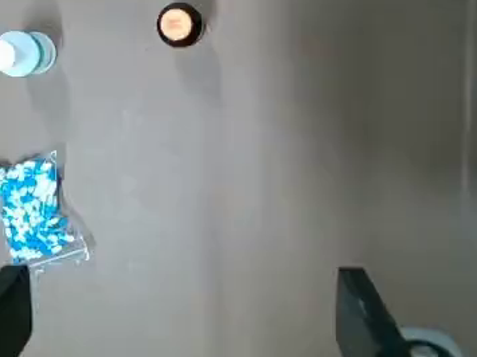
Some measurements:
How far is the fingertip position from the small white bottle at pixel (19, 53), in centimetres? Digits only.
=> 40.8
